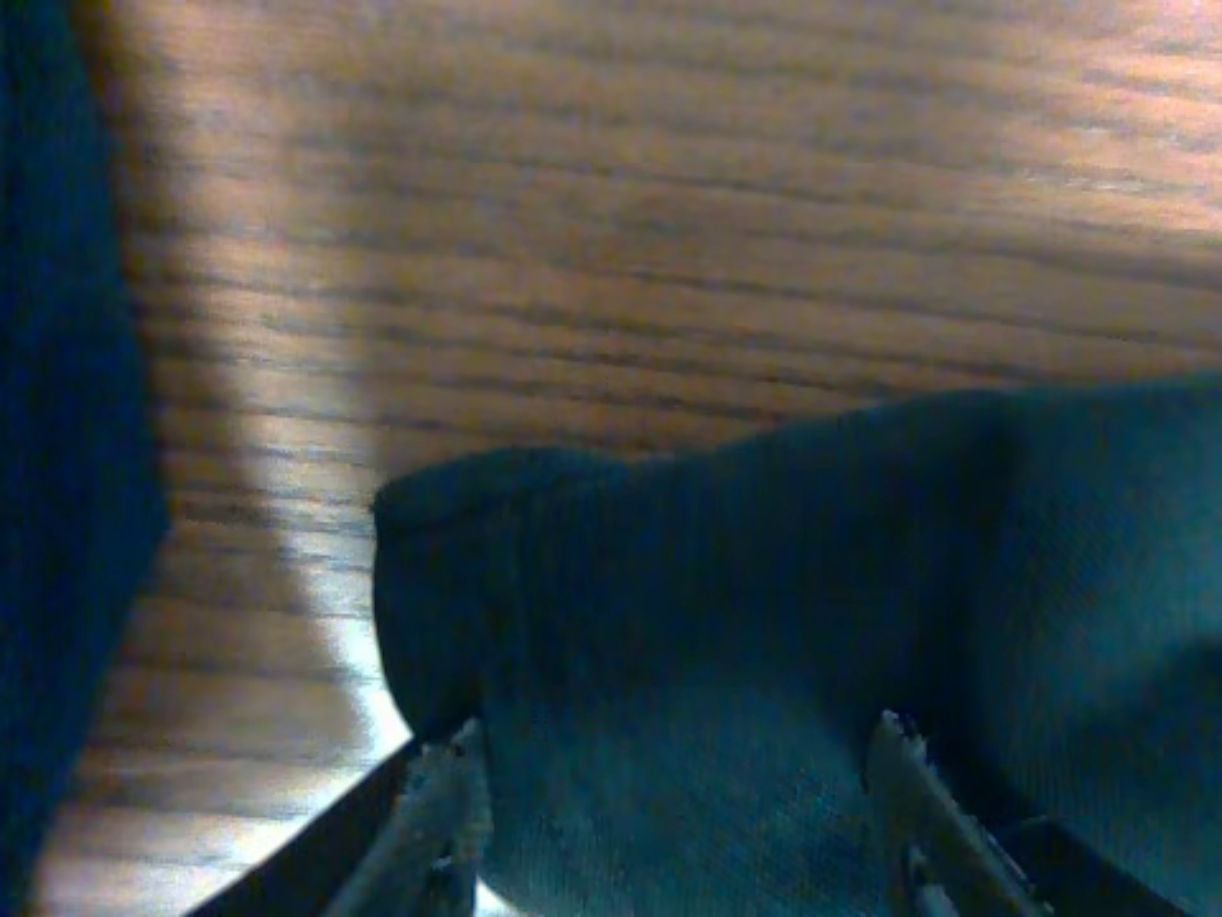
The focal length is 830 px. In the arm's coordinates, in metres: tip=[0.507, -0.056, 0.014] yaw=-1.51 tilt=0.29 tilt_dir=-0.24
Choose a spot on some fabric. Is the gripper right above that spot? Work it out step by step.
Fabric: at (8, 497)
Going straight down, the gripper lands at: (670, 739)
Gap right in the picture ≈ -0.070 m
Gap up in the picture ≈ 0.030 m
Picture right, in the arm's axes = (cos(yaw), sin(yaw)) = (cos(-1.51), sin(-1.51)) = (0.061, -0.998)
Picture up, in the arm's axes = (-sin(yaw), cos(yaw)) = (0.998, 0.061)
Move = gap right · picture right + gap up · picture up = -0.070 · (0.061, -0.998) + 0.030 · (0.998, 0.061) = (0.026, 0.072) m
Target = tip + move = (0.507, -0.056) + (0.026, 0.072) = (0.533, 0.016) m
Distance to move = √(0.026² + 0.072²) = 0.077 m
Lined up (within 0.02 m)? 0.077 ≥ 0.02, so no
